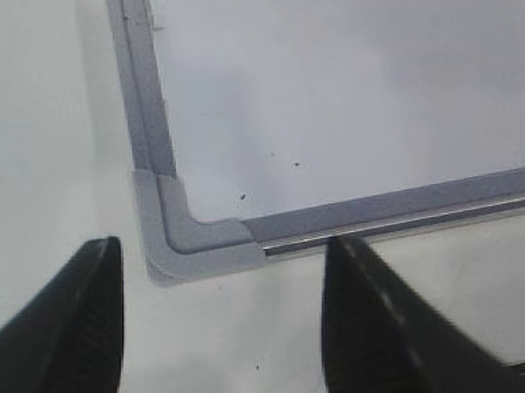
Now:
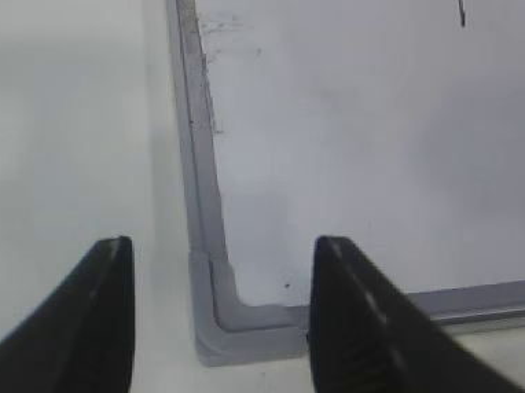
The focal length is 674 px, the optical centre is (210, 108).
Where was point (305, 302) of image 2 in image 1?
[263, 216]
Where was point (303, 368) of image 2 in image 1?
[263, 283]
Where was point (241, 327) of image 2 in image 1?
[195, 247]
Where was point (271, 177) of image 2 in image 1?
[220, 78]
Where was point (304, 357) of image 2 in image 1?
[263, 270]
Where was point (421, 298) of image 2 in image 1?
[385, 200]
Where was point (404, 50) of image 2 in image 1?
out of view
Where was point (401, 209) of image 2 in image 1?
[364, 104]
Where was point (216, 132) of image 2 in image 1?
[155, 29]
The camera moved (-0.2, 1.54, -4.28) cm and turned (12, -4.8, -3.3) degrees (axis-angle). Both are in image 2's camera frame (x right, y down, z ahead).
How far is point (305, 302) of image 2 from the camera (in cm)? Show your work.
In image 1: (263, 216)
Lens distortion: small
With the camera's turn undone = (263, 216) rotated by (-12, 4.8, 3.3) degrees = (314, 375)
Shift in y = 375 - 302 = 73 px
Pixels from centre = 375 - 108 = 267 px
Depth = (focal length * move down - pixels from centre * move ahead) / shift = (674 * 1.54 - 267 * (-4.28)) / 73 = (1037.96 - (-1142.76)) / 73 = 2180.72 / 73 = 29.9 cm
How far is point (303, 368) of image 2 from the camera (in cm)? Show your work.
In image 1: (263, 283)
Lens distortion: small
With the camera's turn undone = (263, 283) rotated by (-12, 4.8, 3.3) degrees = (312, 452)
Shift in y = 452 - 368 = 84 px
Pixels from centre = 452 - 108 = 344 px
Depth = (focal length * move down - pixels from centre * move ahead) / shift = (674 * 1.54 - 344 * (-4.28)) / 84 = (1037.96 - (-1472.32)) / 84 = 2510.28 / 84 = 29.9 cm
